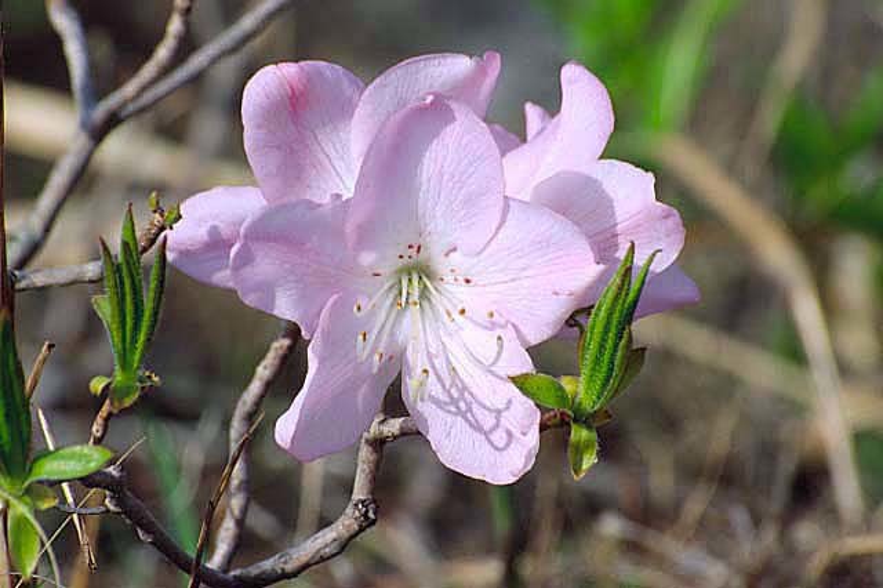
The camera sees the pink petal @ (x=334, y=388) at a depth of 0.231 meters.
